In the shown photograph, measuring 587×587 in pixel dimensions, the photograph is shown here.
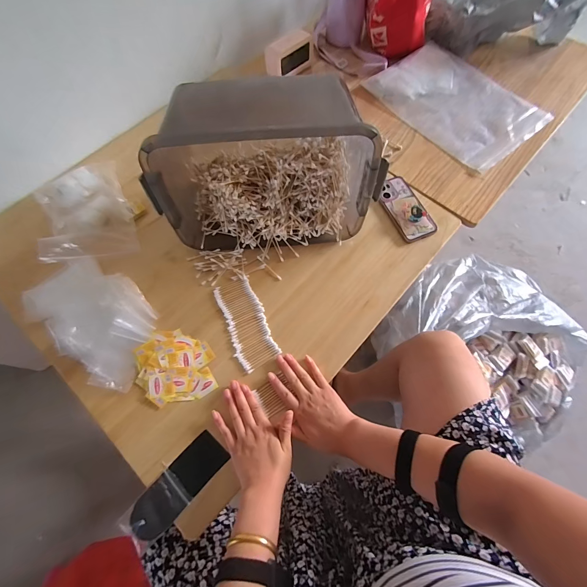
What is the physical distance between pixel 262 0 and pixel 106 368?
1.000 metres

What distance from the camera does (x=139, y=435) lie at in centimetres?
50.0

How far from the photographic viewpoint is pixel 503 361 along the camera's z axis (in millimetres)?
887

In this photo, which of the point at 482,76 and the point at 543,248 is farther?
the point at 543,248

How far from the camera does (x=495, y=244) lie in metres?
1.249

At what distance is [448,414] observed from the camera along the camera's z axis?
46.9 cm

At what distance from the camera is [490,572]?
34.8cm

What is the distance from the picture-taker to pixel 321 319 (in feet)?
1.894

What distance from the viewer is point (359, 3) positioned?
0.826m

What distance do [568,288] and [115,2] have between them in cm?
159.1

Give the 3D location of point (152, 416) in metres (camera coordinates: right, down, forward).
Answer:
(-0.240, 0.210, 0.513)

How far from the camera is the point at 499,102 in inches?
31.58

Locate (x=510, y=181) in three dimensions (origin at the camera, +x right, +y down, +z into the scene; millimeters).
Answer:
(510, -263, 706)

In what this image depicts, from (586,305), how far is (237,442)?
1.326m

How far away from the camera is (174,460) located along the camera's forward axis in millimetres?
490

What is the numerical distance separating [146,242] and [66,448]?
1.004 metres

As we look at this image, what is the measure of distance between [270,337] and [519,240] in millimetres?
1241

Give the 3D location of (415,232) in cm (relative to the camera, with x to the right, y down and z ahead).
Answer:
(25.6, -12.8, 63.2)

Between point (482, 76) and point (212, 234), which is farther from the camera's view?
point (482, 76)

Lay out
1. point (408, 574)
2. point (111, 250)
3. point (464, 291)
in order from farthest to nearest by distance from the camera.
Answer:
point (464, 291)
point (111, 250)
point (408, 574)

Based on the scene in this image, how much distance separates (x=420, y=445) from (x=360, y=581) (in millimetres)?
199

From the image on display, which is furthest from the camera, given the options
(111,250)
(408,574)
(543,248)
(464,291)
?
(543,248)

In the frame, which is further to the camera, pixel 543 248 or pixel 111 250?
pixel 543 248
